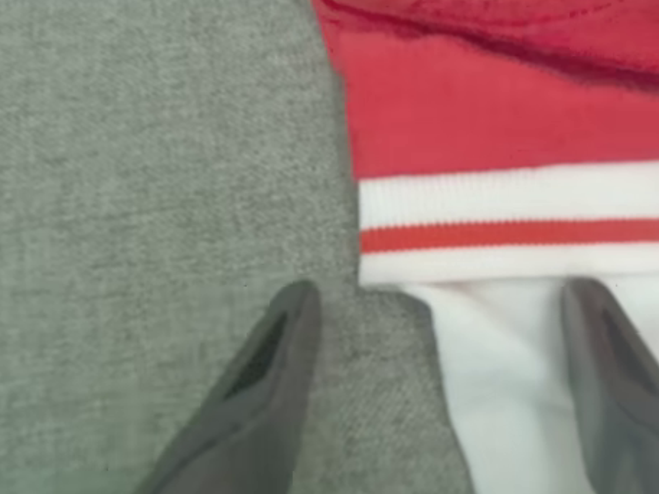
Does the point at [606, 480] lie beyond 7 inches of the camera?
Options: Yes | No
No

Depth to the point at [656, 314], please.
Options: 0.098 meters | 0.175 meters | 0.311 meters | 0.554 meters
0.098 meters

